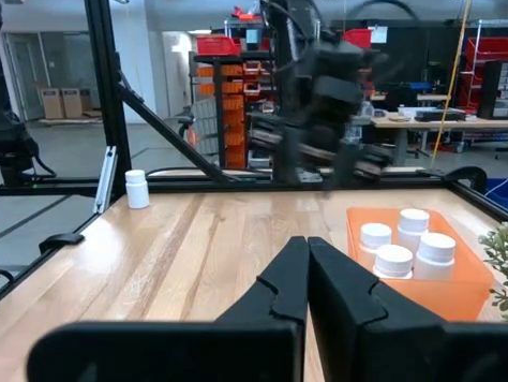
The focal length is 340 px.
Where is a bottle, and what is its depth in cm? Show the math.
Pixel: (136, 182)
Opposite edges: (136, 169), (138, 208)
Span in the image = sqrt((138 - 136)**2 + (208 - 169)**2) = 39 px
True span ~ 7.3 cm
Distance = focal length * true span / span in the image = 340 * 7.3 / 39 = 63.6 cm
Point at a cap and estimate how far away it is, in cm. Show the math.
Pixel: (374, 232)
Opposite edges: (360, 236), (390, 236)
Span in the image = 390 - 360 = 30 px
True span ~ 3.2 cm
Distance = focal length * true span / span in the image = 340 * 3.2 / 30 = 36.3 cm
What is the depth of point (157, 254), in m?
0.481
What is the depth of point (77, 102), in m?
4.504
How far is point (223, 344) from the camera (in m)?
0.034
